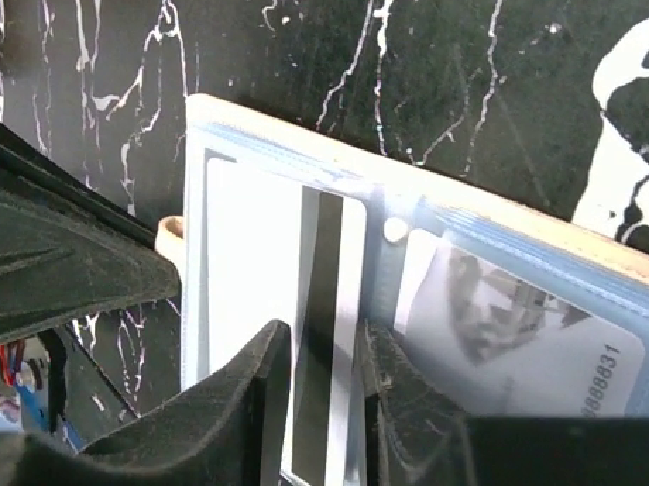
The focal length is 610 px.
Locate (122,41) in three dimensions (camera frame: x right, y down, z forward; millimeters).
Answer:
(-71, -71, 220)

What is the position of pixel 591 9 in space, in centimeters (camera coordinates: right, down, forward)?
(4.6, -4.0, 10.3)

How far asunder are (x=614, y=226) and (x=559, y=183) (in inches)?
0.50

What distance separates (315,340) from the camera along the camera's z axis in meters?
0.158

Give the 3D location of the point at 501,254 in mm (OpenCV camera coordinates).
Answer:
(35, 2, 120)

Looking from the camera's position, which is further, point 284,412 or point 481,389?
point 284,412

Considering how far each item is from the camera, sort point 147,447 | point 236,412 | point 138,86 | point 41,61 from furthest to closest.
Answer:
point 41,61 > point 138,86 > point 236,412 > point 147,447

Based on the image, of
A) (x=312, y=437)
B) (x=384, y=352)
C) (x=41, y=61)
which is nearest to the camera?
(x=384, y=352)

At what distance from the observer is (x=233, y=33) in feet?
0.571

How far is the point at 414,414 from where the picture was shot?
8.4cm

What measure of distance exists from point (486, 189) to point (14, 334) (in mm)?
146

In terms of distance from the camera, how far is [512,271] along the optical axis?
0.387ft

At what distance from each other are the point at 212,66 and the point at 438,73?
81mm

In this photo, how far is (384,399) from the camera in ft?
0.305

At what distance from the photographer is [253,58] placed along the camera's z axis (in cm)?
17.0

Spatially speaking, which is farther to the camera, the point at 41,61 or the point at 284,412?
the point at 41,61

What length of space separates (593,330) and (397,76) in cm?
6.8

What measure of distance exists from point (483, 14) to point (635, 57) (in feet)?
0.102

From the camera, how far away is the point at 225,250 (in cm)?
17.1

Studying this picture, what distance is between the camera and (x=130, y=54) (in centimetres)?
21.7

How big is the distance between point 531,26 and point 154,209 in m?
0.154

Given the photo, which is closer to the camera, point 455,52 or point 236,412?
point 236,412

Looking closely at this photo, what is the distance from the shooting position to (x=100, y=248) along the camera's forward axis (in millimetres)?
186
